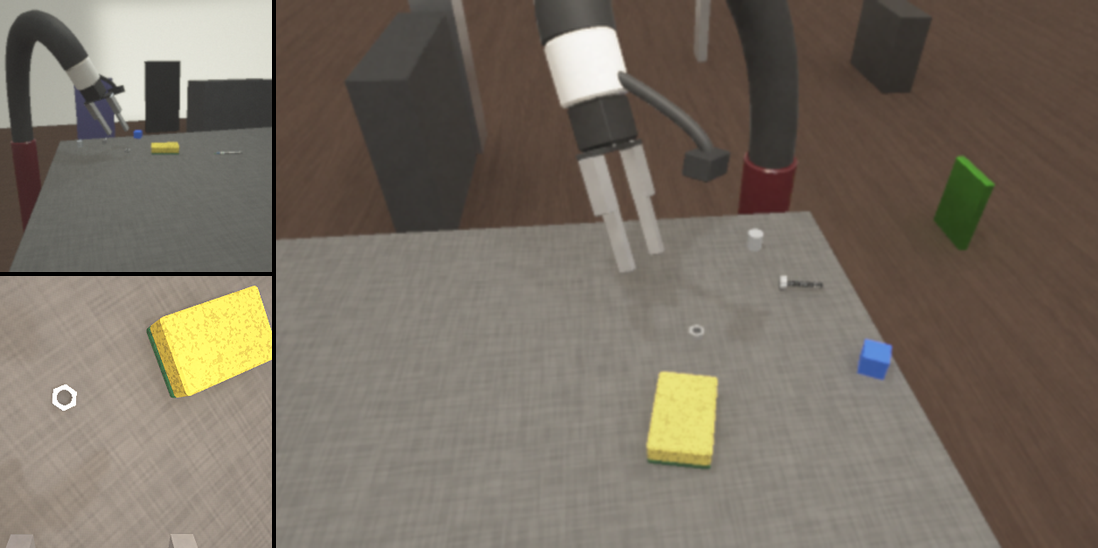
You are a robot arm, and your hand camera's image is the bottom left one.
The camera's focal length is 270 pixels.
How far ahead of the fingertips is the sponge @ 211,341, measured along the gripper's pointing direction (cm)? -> That'd be 12.3 cm.
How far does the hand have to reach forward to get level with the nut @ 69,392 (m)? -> Looks like 0.098 m.
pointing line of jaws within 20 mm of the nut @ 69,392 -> Nope.
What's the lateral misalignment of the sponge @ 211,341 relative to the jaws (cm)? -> 8.0 cm right or so.
